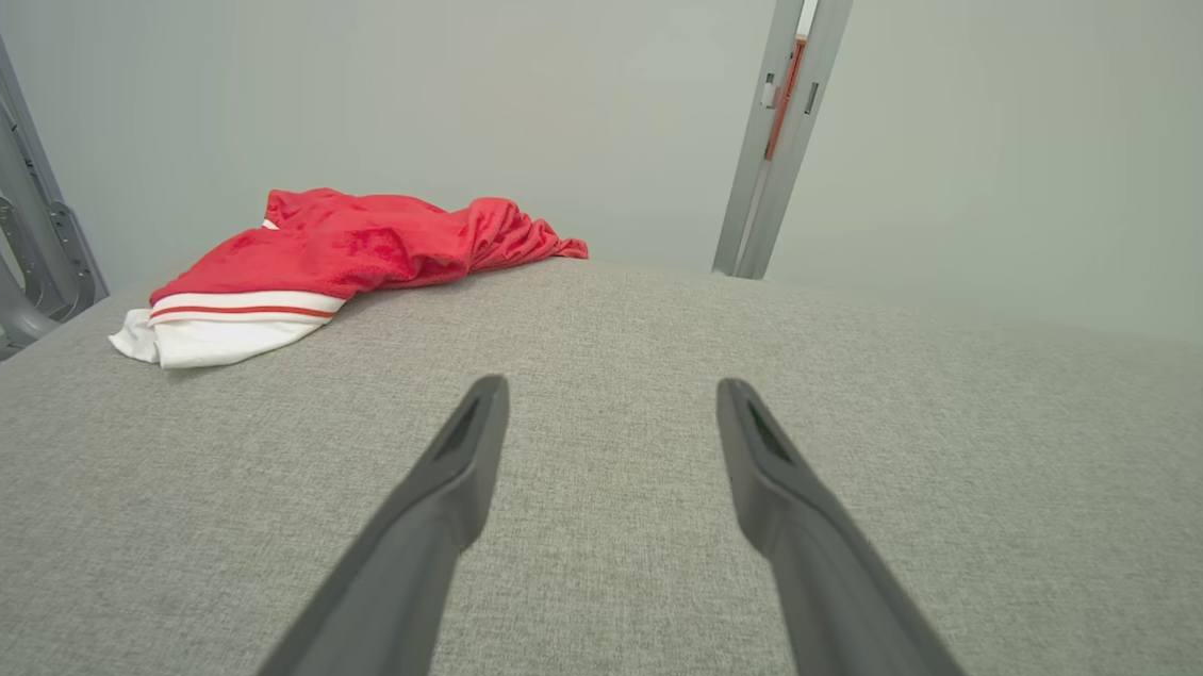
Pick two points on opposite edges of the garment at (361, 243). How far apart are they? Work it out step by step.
True span: about 26.0 cm
Edges: (127, 314), (509, 200)
Span in pixels = sqrt((509 - 127)^2 + (314 - 200)^2) = 399 px
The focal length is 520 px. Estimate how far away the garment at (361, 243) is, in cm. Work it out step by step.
Distance from the camera = focal length * true span / span in pixels = 520 * 26.0 / 399 = 33.9 cm
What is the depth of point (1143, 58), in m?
0.58
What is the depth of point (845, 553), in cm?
6.6
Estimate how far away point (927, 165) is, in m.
0.66
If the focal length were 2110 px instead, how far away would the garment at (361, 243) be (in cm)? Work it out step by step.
Distance from the camera = focal length * true span / span in pixels = 2110 * 26.0 / 399 = 137.5 cm
